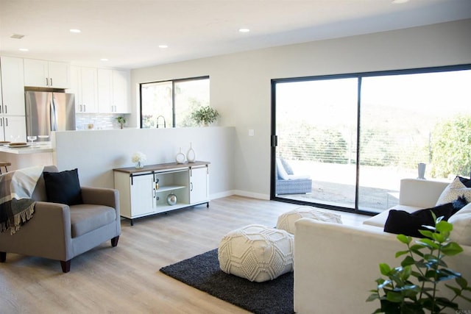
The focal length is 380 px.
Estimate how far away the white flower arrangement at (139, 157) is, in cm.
514.8
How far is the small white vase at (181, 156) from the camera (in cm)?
579.7
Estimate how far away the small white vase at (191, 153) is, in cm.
591.8
